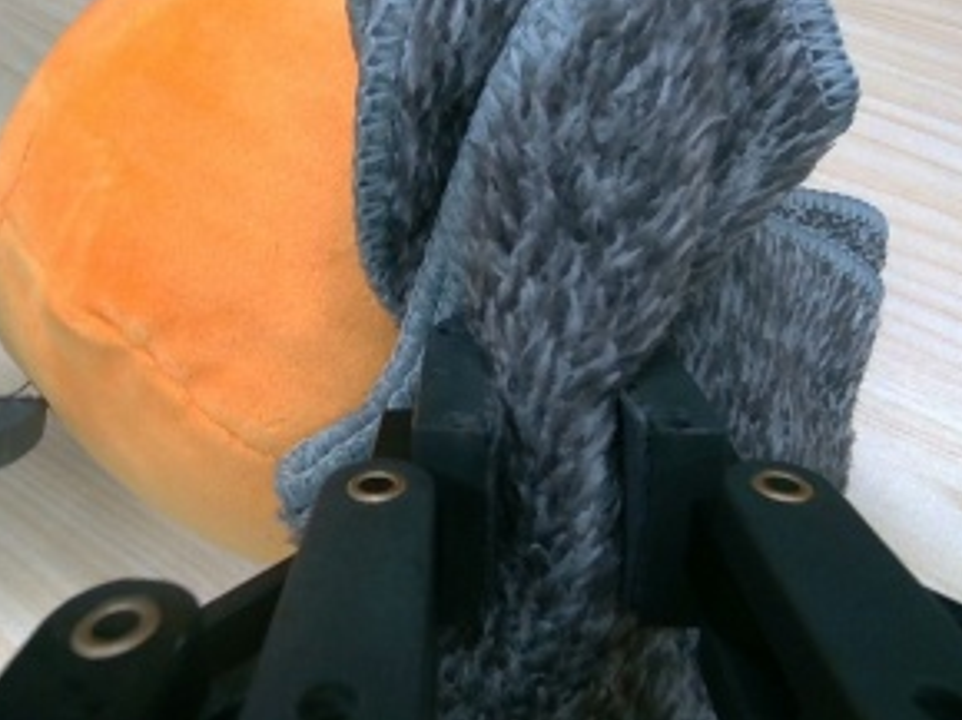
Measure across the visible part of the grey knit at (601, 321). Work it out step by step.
Real span: about 7.3 cm
Edges: (380, 292), (867, 356)
Apparent span = sqrt((867 - 380)^2 + (356 - 292)^2) = 491 px
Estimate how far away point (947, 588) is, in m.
0.17
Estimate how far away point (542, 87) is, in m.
0.07
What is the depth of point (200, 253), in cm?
12.5
